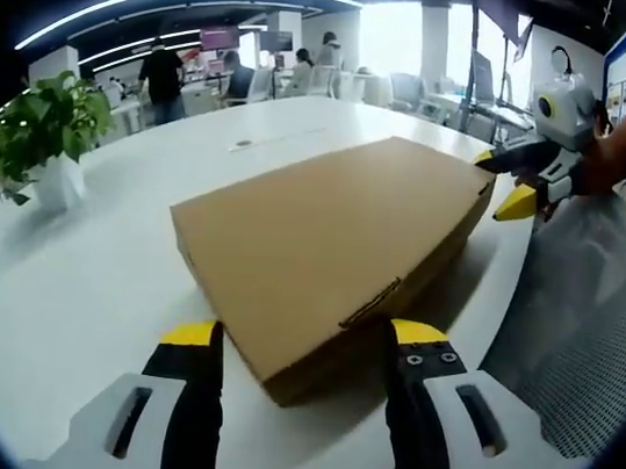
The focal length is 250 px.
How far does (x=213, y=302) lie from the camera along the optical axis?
10.3 cm

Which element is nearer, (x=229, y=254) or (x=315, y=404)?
(x=229, y=254)

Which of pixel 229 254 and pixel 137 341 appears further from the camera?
pixel 137 341

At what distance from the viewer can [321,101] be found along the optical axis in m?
1.058

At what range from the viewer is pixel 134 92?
3770mm

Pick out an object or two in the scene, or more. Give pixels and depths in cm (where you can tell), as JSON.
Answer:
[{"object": "closed box", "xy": [332, 240], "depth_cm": 13.4}, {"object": "white table", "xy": [74, 287]}]

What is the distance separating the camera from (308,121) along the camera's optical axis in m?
0.726

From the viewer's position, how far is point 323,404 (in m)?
0.146

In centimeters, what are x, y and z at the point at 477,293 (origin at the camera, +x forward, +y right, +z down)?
(21.5, 17.7, 6.7)

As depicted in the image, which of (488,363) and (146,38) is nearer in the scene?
(488,363)

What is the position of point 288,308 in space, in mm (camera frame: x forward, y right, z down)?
(100, -10, 31)

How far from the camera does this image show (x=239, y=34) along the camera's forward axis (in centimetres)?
244.7

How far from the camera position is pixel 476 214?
7.57 inches

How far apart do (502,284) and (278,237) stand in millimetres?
261

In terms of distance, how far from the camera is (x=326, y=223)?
0.481 ft

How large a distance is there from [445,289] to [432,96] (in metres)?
2.440

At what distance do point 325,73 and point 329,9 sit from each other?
3.721 m

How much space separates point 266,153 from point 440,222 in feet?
1.406
